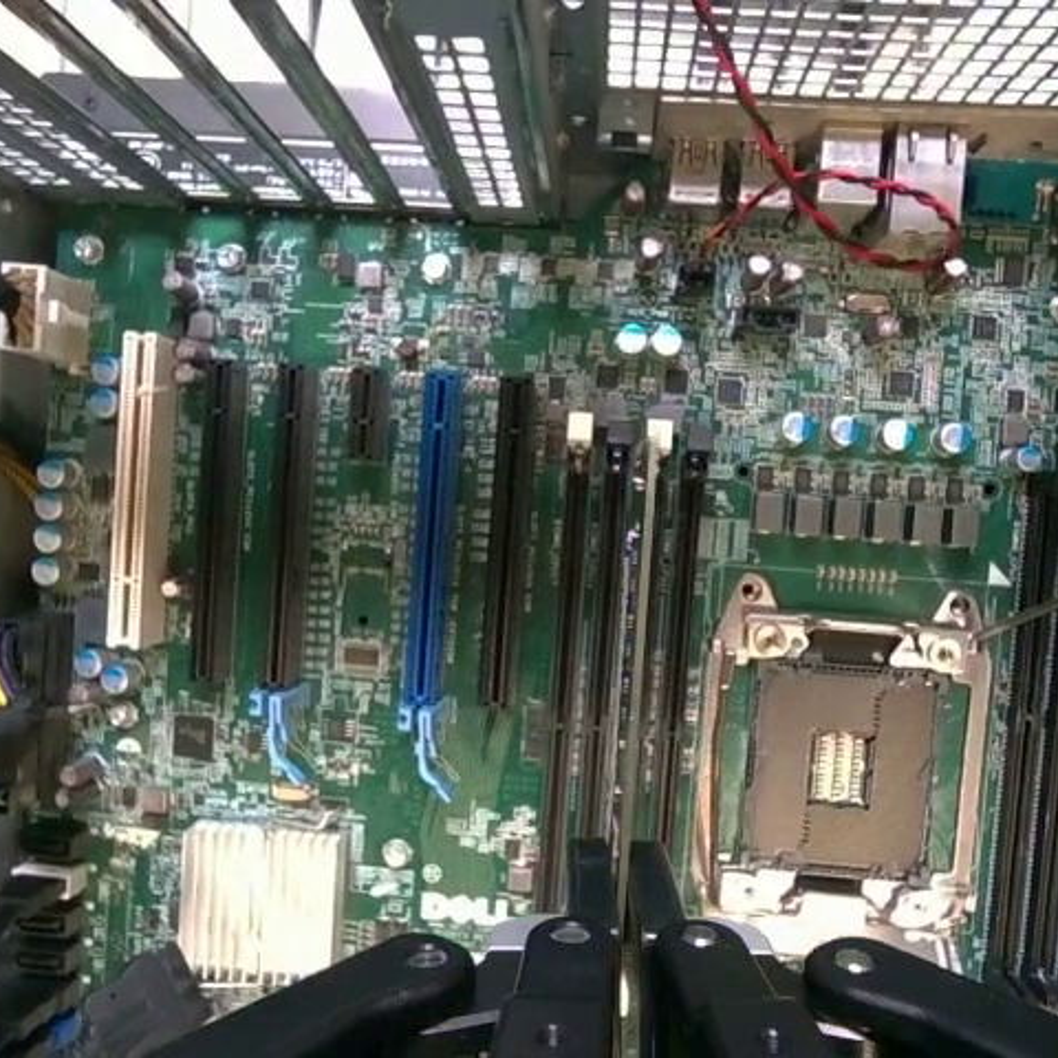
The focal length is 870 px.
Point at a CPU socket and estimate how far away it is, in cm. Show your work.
Location: (838, 750)
Opposite edges: (699, 759), (982, 784)
Span in the image = sqrt((982 - 699)^2 + (784 - 759)^2) = 284 px
Physical span: about 7.8 cm
Distance from the camera = focal length * physical span / span in the image = 870 * 7.8 / 284 = 23.9 cm
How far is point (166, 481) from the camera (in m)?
0.243
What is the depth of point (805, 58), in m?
0.182
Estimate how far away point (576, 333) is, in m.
0.241
